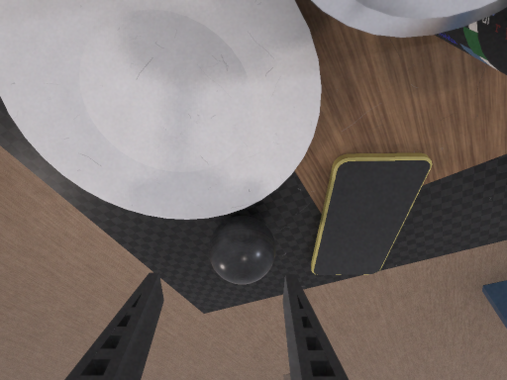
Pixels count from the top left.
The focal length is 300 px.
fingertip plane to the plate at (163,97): 10 centimetres
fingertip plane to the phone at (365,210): 12 centimetres
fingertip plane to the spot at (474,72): 11 centimetres
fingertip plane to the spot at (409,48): 10 centimetres
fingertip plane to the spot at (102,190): 11 centimetres
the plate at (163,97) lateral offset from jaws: left by 4 centimetres
